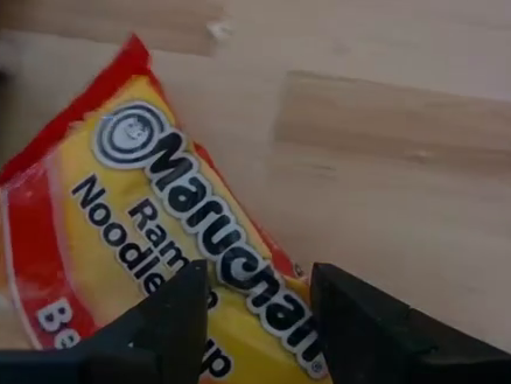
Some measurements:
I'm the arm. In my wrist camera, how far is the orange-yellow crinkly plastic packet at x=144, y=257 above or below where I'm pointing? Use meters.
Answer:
The orange-yellow crinkly plastic packet at x=144, y=257 is 0.005 m up.
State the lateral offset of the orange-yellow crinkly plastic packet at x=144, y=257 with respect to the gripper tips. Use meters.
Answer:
0.035 m to the left, more or less.
